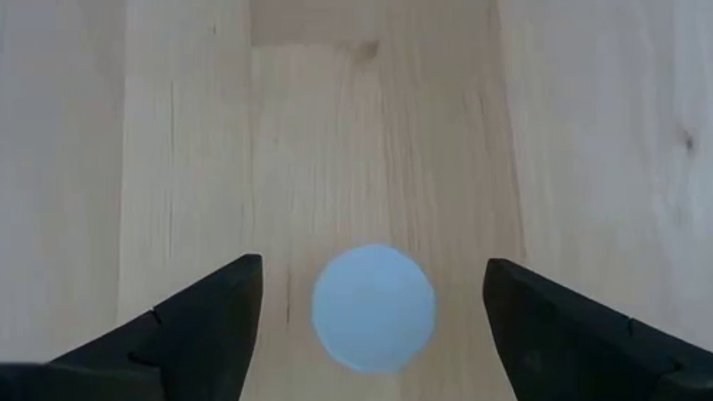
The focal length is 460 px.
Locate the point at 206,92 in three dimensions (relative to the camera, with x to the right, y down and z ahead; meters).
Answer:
(-0.055, -0.040, 0.167)

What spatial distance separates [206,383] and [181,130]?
11.6cm

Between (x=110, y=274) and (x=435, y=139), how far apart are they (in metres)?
0.12

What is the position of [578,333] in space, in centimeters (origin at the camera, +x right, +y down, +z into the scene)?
(3.4, 2.0, 7.2)

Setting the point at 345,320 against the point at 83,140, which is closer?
the point at 345,320

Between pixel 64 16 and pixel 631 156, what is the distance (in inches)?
8.54

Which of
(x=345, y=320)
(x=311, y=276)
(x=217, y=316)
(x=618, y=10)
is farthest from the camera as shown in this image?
(x=618, y=10)

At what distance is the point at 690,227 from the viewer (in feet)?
0.55

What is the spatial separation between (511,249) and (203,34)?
0.448ft

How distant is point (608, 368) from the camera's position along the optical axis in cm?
6.6

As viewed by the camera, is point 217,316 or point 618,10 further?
point 618,10

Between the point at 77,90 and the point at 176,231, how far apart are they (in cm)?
6.6

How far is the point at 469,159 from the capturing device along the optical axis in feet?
0.55

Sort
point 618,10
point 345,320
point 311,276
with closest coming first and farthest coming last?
point 345,320, point 311,276, point 618,10

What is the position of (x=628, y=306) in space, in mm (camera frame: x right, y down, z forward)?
(92, 36, 161)

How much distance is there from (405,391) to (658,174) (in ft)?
0.39

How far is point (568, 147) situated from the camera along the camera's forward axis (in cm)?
17.0

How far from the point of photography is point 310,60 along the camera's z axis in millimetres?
171

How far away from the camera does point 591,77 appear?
0.17 meters

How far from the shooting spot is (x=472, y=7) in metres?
0.18

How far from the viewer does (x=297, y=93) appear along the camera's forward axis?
168 mm

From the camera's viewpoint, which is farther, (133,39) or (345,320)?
(133,39)

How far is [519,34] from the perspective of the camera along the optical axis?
0.18m
